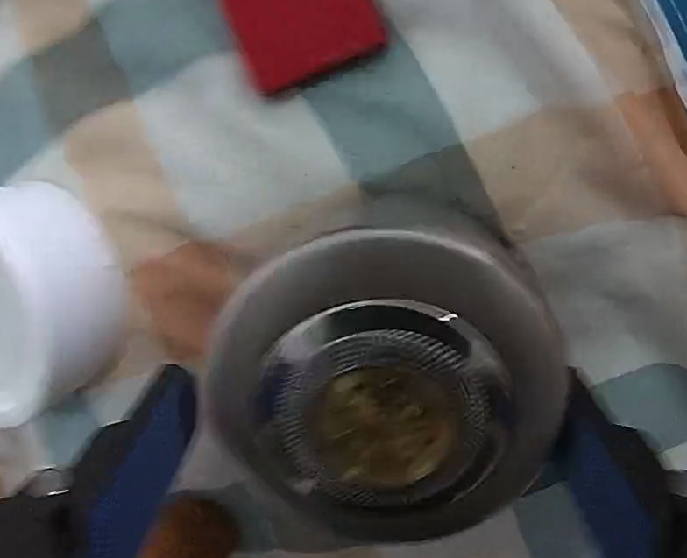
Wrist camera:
Prompt: Which is the more faraway one, the checkered cloth near (285,179) or the metal tin near (385,380)?
Response: the checkered cloth

Prompt: What depth does the camera see the point at (393,431) at?
Response: 9.1 cm

Prompt: how much farther is the point at (93,26) compared to the point at (124,455)
Response: 3.4 cm

Prompt: Work out how far the point at (139,317) is from the camera's viewpoint.
Response: 14.0 cm

Prompt: How far does the camera sit from the point at (400,278)?
Response: 8.9 cm

Prompt: Tell me the distance between the camera and the point at (133,264).
Response: 13.6 cm

Prompt: How far is the point at (79,206) to the checkered cloth near (285,179)?
Response: 5.9 cm

